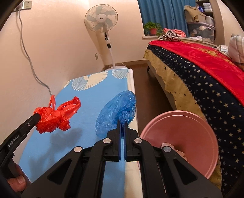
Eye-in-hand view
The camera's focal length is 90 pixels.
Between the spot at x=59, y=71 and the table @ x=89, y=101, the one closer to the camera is the table @ x=89, y=101.
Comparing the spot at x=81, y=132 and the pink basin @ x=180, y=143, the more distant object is the pink basin @ x=180, y=143.
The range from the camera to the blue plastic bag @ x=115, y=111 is 13 centimeters.
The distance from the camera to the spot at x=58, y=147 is 22 centimeters.
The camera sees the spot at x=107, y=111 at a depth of 15 centimeters.
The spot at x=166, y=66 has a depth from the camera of 51 centimeters.
